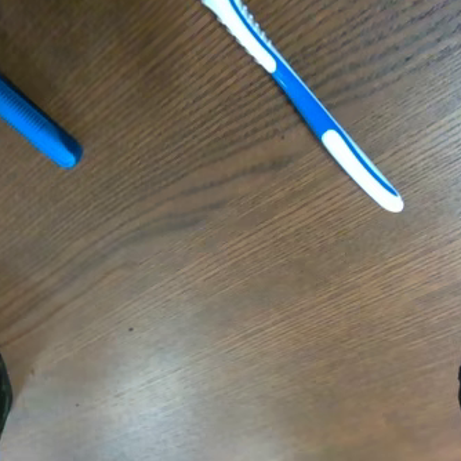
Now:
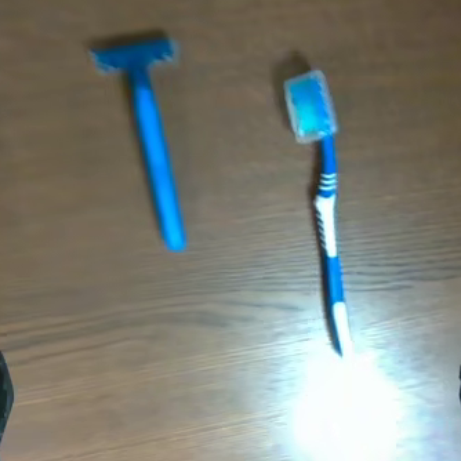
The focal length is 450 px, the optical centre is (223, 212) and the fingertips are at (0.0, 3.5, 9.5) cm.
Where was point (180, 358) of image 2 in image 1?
[173, 273]
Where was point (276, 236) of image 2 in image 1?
[188, 80]
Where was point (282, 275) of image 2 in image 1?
[232, 127]
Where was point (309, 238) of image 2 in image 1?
[234, 58]
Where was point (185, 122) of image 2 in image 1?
out of view
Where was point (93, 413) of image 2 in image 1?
[130, 346]
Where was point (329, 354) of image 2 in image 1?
[364, 202]
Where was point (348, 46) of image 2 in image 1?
out of view
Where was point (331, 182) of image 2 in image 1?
out of view
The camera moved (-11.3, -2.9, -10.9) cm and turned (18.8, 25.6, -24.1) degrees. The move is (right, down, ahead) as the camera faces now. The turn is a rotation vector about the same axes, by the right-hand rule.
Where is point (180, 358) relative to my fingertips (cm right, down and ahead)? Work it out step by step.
In image 1: (173, 273)
Lens distortion: small
Without the rotation = (173, 273) rotated by (-18.8, -25.6, 24.1) degrees = (-139, 377)
Parallax in x = -139 - 180 = -319 px
Pixels from centre = -139 - 223 = -362 px
Depth = (focal length * move right - pixels from centre * move ahead) / parallax = (450 * (-11.3) - (-362) * (-10.9)) / (-319) = (-5085 - 3945.8) / (-319) = -9030.8 / (-319) = 28.3 cm
Right of the camera = (x - centre x) * depth / focal length = (180 - 223) * 28.3 / 450 = -2.7 cm
Down from the camera = (y - centre y) * depth / focal length = (358 - 212) * 28.3 / 450 = 9.2 cm
Offset = (right, down, depth) - fingertips = (-2.7, 9.2, 28.3) - (0.0, 3.5, 9.5) = (-2.7, 5.7, 18.8) cm
Between the fingers? no
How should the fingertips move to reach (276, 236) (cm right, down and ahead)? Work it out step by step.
In image 1: (188, 80)
Lens distortion: small
Without the rotation = (188, 80) rotated by (-18.8, -25.6, 24.1) degrees = (8, 175)
Parallax in x = 8 - 276 = -268 px
Pixels from centre = 8 - 223 = -215 px
Depth = (focal length * move right - pixels from centre * move ahead) / parallax = (450 * (-11.3) - (-215) * (-10.9)) / (-268) = (-5085 - 2343.5) / (-268) = -7428.5 / (-268) = 27.7 cm
Right of the camera = (x - centre x) * depth / focal length = (276 - 223) * 27.7 / 450 = 3.3 cm
Down from the camera = (y - centre y) * depth / focal length = (236 - 212) * 27.7 / 450 = 1.5 cm
Offset = (right, down, depth) - fingertips = (3.3, 1.5, 27.7) - (0.0, 3.5, 9.5) = (3.3, -2.0, 18.2) cm
Between the fingers? no
